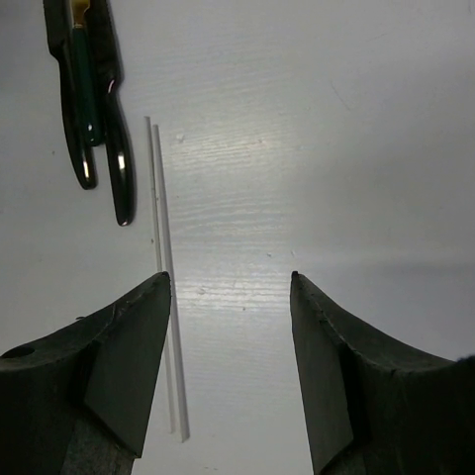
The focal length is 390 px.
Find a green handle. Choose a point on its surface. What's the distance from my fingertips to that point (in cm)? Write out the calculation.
Where the fingertips would meet: pixel (228, 283), depth ≈ 14.9 cm
Green handle: pixel (83, 63), depth ≈ 26.9 cm
Forward = object depth − fingertip depth = 26.9 − 14.9 = 12.0 cm
Right of the fingertips ≈ -10.6 cm
Down from the fingertips ≈ -13.8 cm
Distance = √(forward² + right² + down²) = √(12.0² + (-10.6)² + (-13.8)²) = 21.1 cm
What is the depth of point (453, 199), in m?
0.219
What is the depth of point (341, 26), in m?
0.225
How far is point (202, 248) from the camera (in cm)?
26.9
